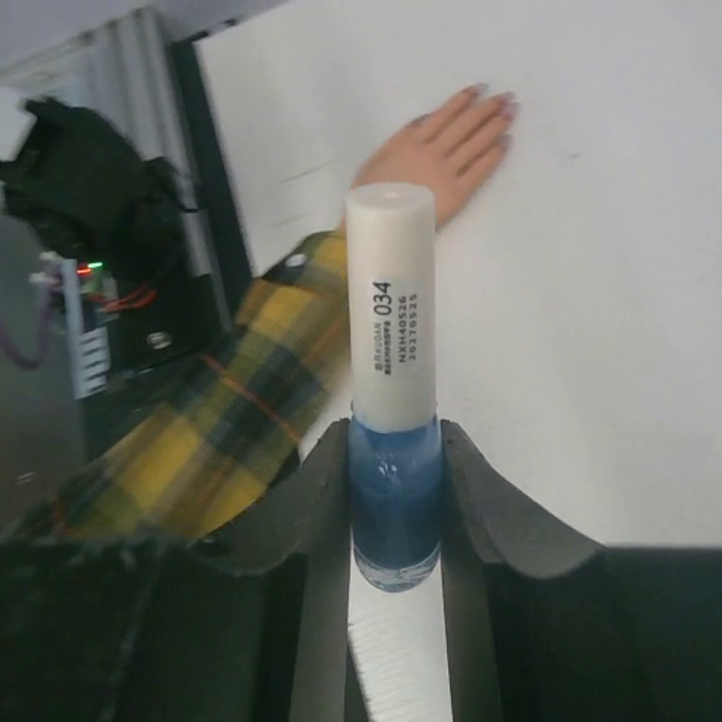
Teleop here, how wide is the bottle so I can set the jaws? 0.016 m
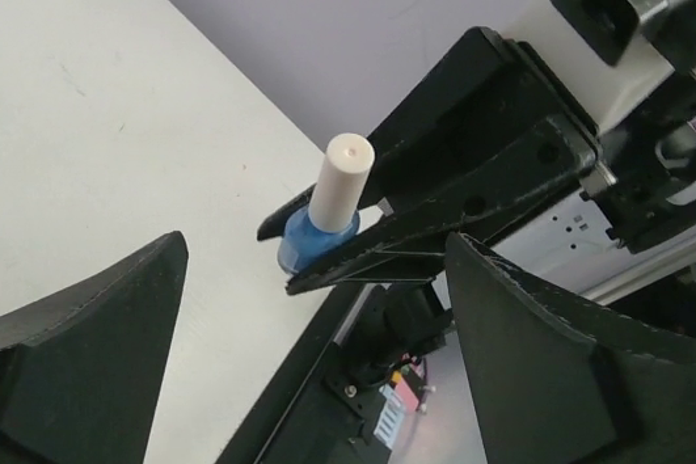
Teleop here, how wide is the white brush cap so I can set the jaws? 0.015 m
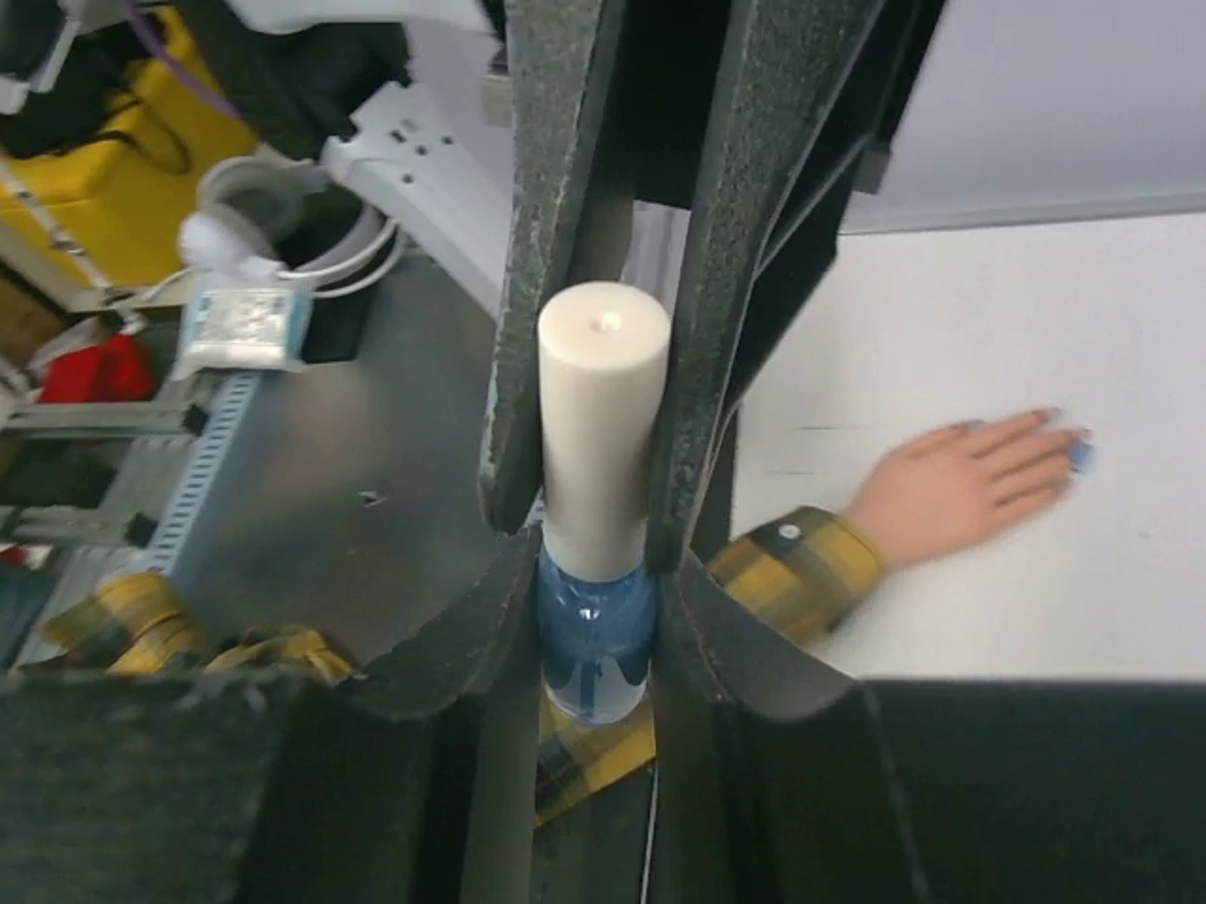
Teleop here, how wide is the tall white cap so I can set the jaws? 0.014 m
